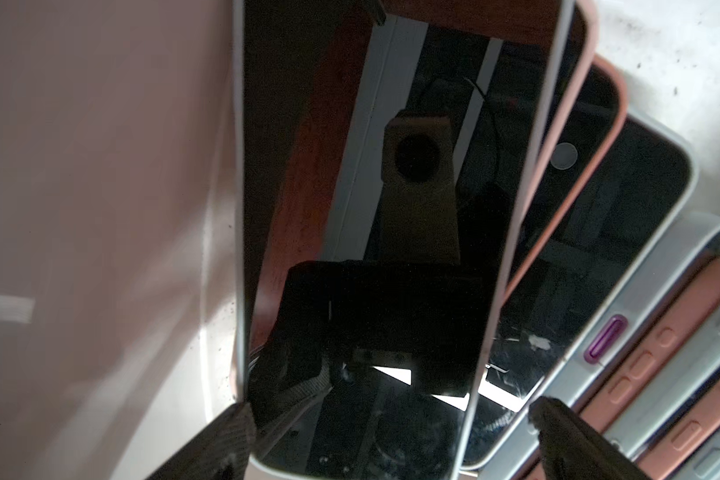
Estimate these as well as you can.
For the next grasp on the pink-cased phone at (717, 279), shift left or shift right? right
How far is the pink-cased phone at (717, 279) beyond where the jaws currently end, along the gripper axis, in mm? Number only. 31
